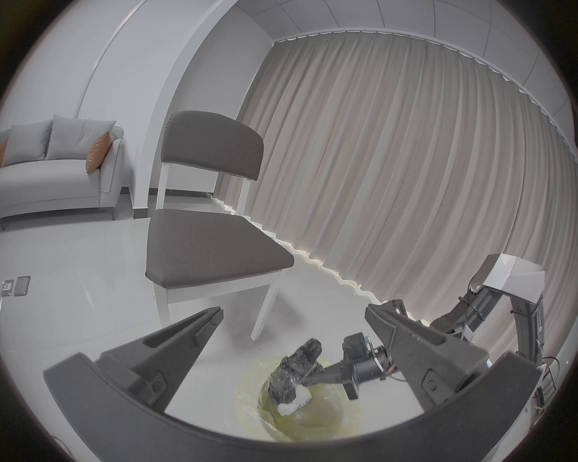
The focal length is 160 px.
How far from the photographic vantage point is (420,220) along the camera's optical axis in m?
1.008

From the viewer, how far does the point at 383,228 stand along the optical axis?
48.21 inches

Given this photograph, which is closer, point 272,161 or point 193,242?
point 193,242

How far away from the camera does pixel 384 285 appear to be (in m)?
1.188

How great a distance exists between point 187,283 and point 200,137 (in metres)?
0.466

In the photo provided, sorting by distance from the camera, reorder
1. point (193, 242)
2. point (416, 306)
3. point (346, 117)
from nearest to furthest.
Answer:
point (193, 242) → point (416, 306) → point (346, 117)

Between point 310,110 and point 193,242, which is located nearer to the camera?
point 193,242

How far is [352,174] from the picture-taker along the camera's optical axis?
4.194 feet

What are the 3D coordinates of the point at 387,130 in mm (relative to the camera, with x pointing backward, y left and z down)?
(-1054, -845, -871)

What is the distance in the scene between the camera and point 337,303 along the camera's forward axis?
1043mm

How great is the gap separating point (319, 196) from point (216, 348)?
1.372 metres

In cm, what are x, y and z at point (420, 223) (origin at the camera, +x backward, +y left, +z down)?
(-100.8, -103.3, -6.6)

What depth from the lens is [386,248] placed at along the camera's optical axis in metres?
1.161

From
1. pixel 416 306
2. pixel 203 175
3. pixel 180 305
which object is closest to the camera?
pixel 180 305

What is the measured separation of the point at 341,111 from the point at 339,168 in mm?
620

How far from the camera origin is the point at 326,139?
1.389 meters

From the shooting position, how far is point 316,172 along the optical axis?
1494mm

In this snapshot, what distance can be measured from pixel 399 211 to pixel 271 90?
214.0 centimetres

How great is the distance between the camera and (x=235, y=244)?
0.413 m

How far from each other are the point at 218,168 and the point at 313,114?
4.762 ft

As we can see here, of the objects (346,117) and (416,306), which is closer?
(416,306)

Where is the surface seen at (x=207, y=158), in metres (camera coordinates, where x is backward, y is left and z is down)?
(-0.476, 0.285, -0.258)

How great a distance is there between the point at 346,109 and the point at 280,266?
63.52 inches
